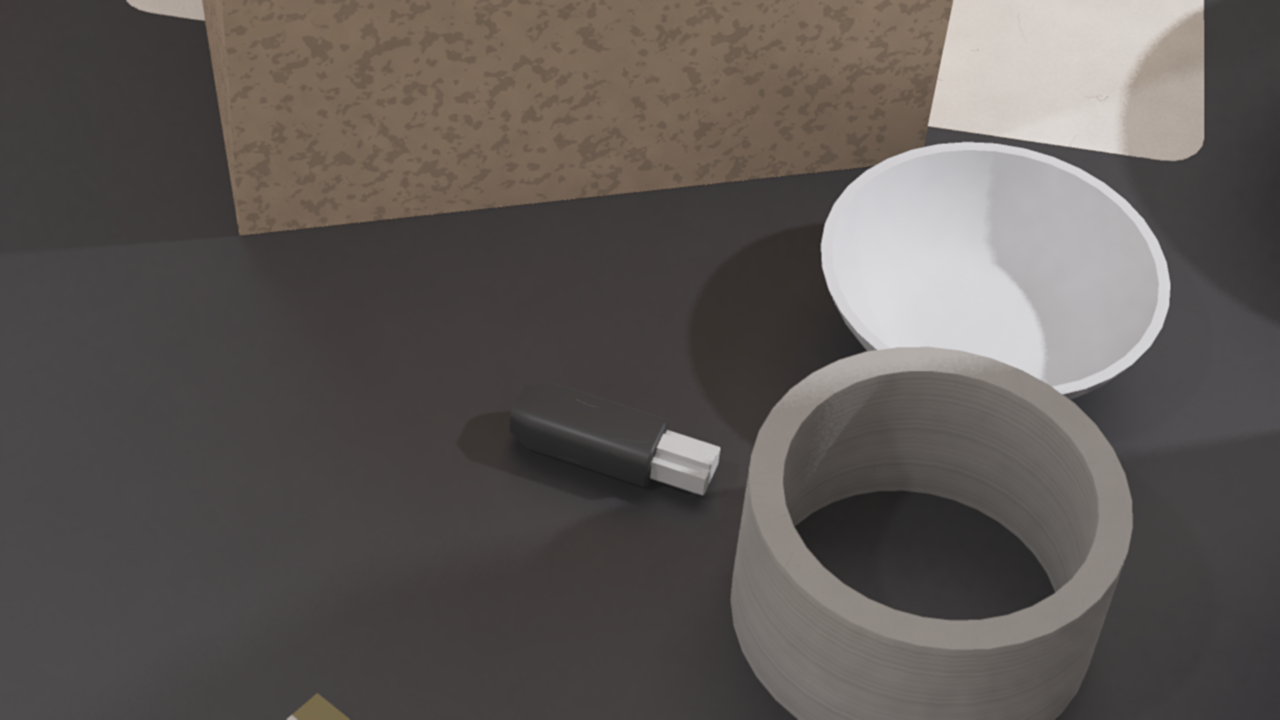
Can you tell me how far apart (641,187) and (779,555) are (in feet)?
0.57

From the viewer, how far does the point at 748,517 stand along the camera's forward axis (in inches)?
24.27

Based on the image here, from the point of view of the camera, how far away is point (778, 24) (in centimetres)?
70.6

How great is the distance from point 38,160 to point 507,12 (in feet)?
0.50

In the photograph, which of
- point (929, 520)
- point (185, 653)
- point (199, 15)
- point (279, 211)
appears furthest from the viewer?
point (199, 15)

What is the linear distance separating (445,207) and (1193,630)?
23.8 centimetres

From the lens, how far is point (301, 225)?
28.55 inches

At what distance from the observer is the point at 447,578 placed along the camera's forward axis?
65.0 cm

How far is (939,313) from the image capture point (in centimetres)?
71.5

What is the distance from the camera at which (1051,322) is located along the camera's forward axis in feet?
2.35

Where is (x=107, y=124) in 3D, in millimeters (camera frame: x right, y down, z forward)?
(-155, -68, 749)

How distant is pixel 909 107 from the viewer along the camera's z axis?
74.2 centimetres

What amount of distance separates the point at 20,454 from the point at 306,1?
0.454ft

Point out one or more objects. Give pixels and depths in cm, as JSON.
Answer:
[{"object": "bowl", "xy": [997, 263], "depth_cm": 72.9}]

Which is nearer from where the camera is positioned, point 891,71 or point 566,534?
point 566,534

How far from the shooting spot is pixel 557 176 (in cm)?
73.2

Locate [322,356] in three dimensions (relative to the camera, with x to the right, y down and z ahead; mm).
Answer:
(-86, -1, 696)

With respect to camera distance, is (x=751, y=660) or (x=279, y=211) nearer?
(x=751, y=660)
